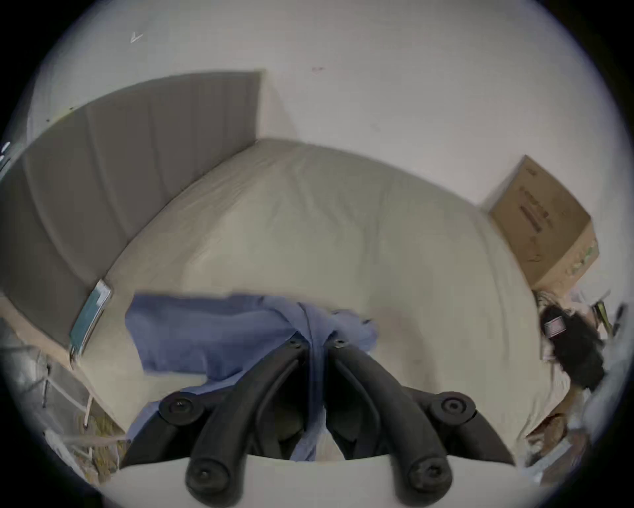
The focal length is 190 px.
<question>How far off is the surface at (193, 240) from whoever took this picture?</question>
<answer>~14.1 in</answer>
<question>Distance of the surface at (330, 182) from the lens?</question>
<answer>~23.8 in</answer>
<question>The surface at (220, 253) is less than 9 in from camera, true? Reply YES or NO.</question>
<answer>NO</answer>
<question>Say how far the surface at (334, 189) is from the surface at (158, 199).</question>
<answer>~21.0 in</answer>
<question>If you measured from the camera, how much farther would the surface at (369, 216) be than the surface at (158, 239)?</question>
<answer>~6.6 in</answer>
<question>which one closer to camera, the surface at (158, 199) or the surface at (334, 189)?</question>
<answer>the surface at (158, 199)</answer>
